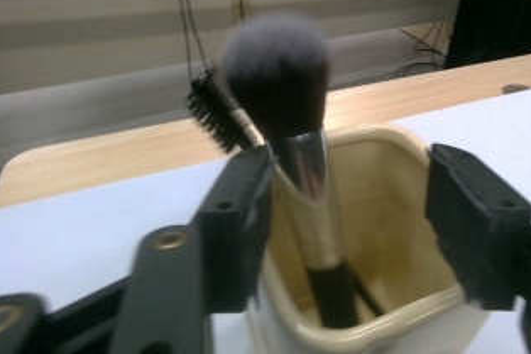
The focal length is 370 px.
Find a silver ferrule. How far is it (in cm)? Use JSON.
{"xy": [305, 185], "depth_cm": 11.4}
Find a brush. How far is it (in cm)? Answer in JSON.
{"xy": [276, 61], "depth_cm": 9.3}
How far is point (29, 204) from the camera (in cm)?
25.8
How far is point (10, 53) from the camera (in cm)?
107.8
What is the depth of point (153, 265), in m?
0.060
